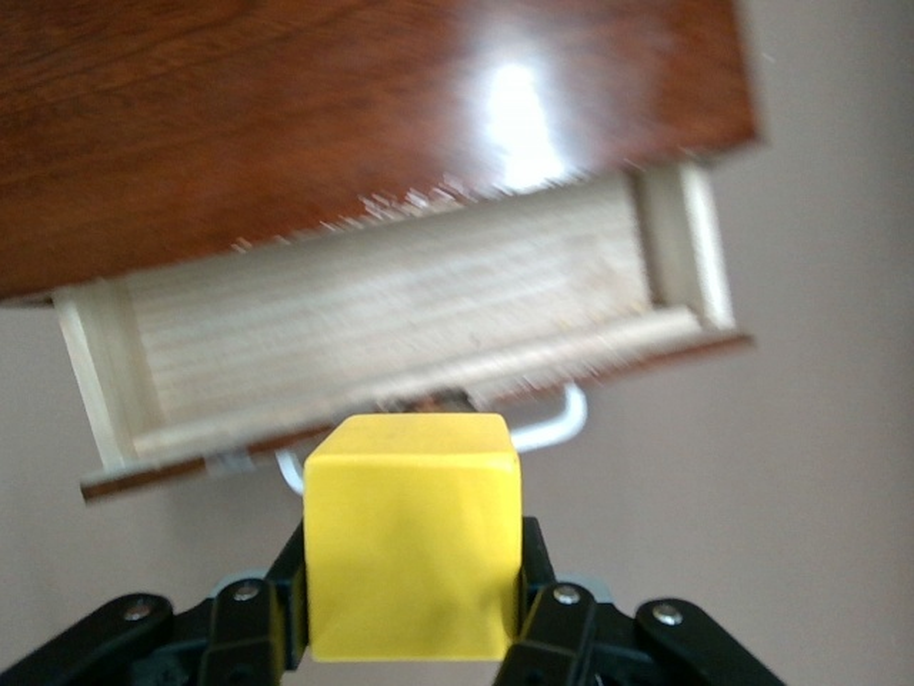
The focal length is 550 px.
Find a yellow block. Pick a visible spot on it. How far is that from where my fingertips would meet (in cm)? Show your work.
Where the fingertips would meet: at (424, 546), depth ≈ 16.4 cm
Yellow block: at (414, 493), depth ≈ 13.1 cm
Forward = object depth - fingertip depth = 13.1 - 16.4 = -3.3 cm
Right of the fingertips ≈ 0.0 cm
Down from the fingertips ≈ -2.5 cm
Straight-line distance = sqrt(forward^2 + right^2 + down^2) = sqrt((-3.3)^2 + 0.0^2 + (-2.5)^2) = 4.1 cm
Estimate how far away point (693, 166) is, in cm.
28.7
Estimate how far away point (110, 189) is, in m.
0.228
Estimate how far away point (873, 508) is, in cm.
49.4
